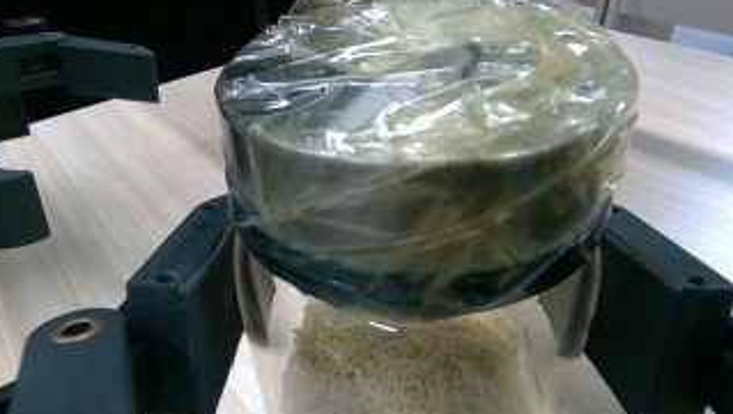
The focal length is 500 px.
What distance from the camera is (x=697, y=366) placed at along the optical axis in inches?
2.78

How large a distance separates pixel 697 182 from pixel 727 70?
19.8 centimetres

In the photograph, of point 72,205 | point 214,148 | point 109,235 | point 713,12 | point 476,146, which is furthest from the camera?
point 713,12

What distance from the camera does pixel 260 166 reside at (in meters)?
0.042

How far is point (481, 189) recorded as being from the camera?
0.038 m

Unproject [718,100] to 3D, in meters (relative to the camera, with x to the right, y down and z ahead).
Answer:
(0.259, -0.079, 0.367)

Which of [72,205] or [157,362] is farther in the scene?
[72,205]

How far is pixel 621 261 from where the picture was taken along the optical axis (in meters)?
0.077

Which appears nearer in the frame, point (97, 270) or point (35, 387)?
point (35, 387)

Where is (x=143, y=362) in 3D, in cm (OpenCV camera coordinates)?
(-2.8, 1.9, 6.2)

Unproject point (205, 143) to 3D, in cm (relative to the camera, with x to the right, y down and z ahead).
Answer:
(-10.7, -4.2, 33.0)

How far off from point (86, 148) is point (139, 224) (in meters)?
0.103

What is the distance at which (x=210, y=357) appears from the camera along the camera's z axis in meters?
0.074

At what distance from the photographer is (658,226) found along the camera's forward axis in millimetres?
252

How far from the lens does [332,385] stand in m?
0.060

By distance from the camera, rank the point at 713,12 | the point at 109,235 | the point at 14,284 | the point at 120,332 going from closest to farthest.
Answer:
1. the point at 120,332
2. the point at 14,284
3. the point at 109,235
4. the point at 713,12

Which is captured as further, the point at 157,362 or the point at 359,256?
the point at 157,362

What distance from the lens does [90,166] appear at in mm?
306

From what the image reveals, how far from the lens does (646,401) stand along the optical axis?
7.4 cm

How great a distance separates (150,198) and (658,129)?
324mm

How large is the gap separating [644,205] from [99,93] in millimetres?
273

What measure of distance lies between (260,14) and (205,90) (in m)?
0.112
